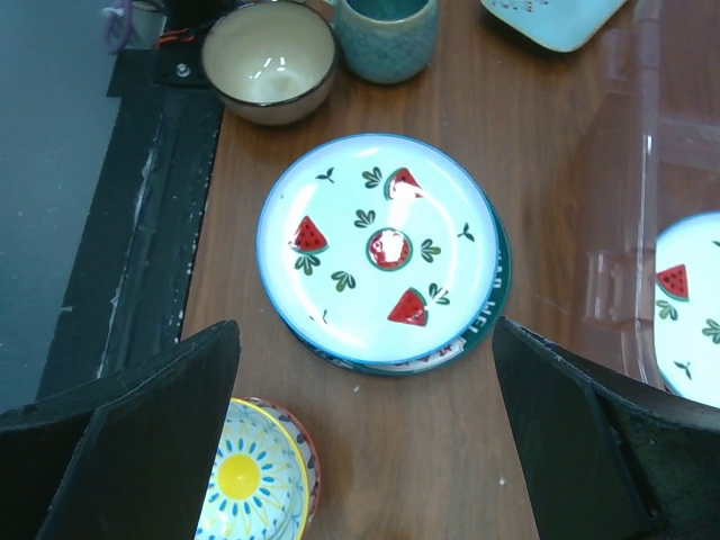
(1) Is it the point at (313, 66) or the point at (609, 441) that's closer to the camera?
Solution: The point at (609, 441)
(2) Is it the point at (555, 179) or the point at (341, 408) that's closer to the camera?
Solution: The point at (341, 408)
(3) Is it the point at (338, 279) or the point at (268, 428) that's closer to the camera?
Solution: The point at (268, 428)
(4) Estimate the camera's range to the point at (286, 388).
Solution: 38.2 centimeters
(5) What's the as-the-crow-flies distance from the point at (338, 279) to the point at (268, 428)?
Solution: 13.1 centimeters
(6) Let me check the distance from the point at (313, 66) to the point at (341, 408).
Solution: 33.6 centimeters
